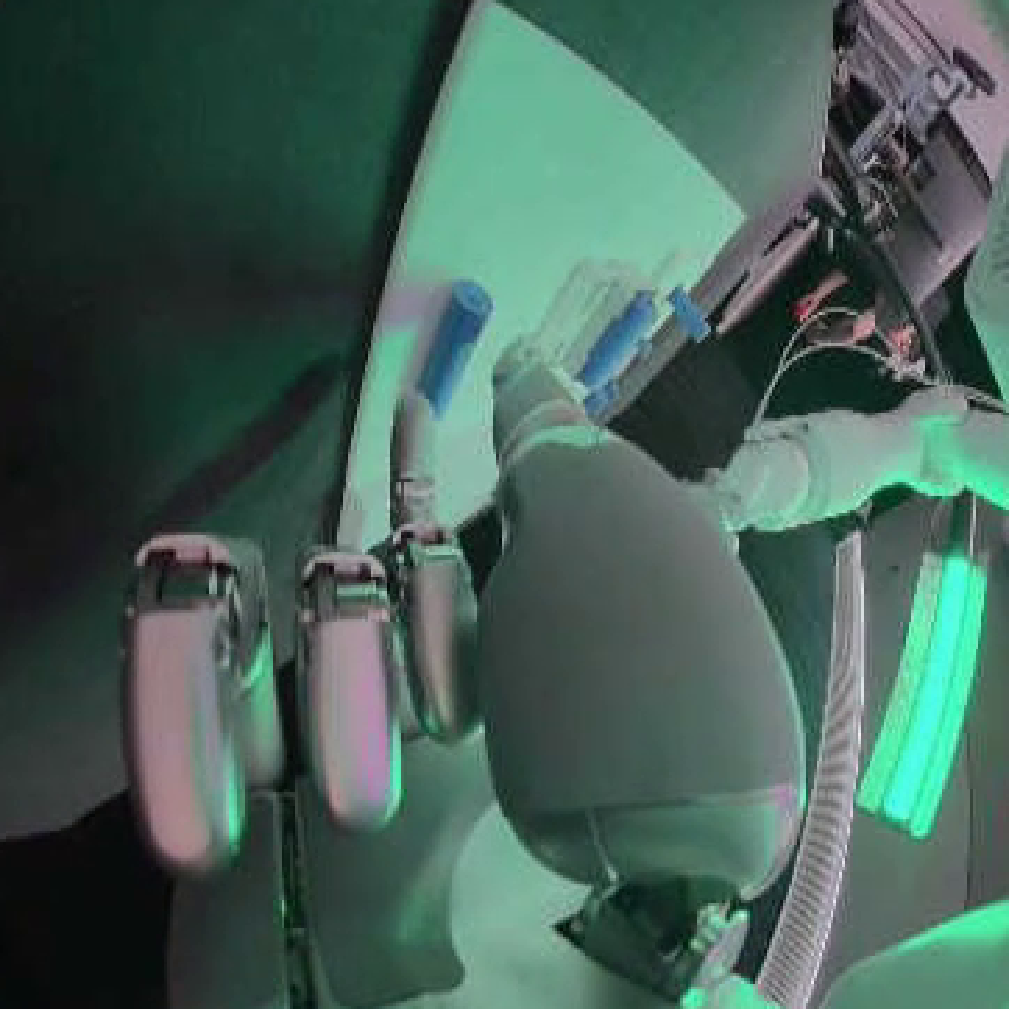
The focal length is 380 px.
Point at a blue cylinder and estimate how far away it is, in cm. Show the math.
Location: (620, 341)
Opposite edges: (585, 385), (650, 299)
Size in pixels = √((650 - 585)² + (385 - 299)²) = 108 px
Real size ≈ 6.3 cm
Depth = focal length · real size / size in pixels = 380 · 6.3 / 108 = 22.2 cm
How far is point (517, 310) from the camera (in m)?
0.17
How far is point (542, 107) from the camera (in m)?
0.09
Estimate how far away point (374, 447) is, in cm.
17.1
